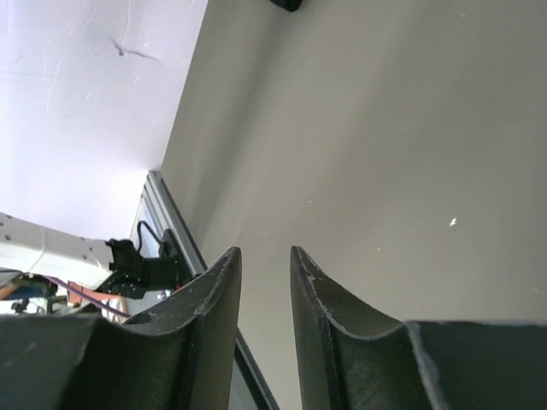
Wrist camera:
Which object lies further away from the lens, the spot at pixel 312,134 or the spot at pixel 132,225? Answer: spot at pixel 132,225
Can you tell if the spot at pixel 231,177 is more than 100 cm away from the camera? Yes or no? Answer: no
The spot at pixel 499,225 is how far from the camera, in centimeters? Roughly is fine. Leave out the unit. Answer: 23
